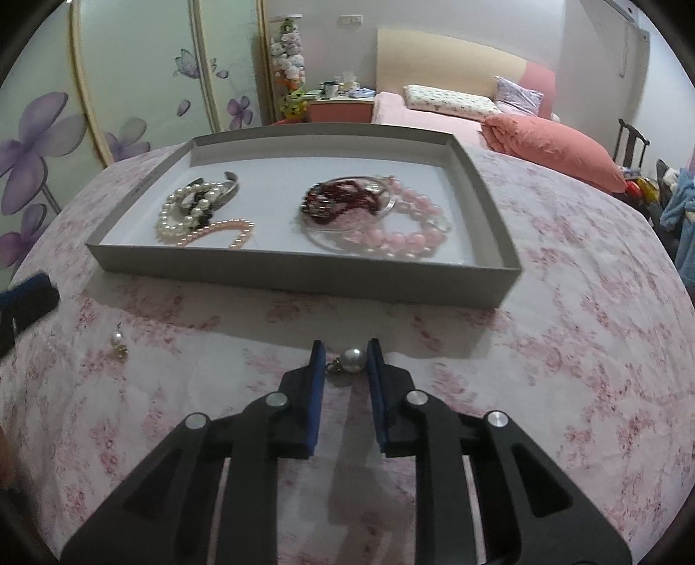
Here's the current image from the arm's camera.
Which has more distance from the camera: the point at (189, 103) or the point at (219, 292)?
The point at (189, 103).
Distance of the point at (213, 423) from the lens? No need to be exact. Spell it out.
Three inches.
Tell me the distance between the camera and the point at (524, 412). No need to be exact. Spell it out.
Four inches.
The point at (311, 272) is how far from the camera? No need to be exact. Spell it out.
Five inches.
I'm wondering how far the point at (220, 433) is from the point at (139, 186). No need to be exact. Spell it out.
Eleven inches.
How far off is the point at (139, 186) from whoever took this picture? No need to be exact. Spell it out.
Eight inches.
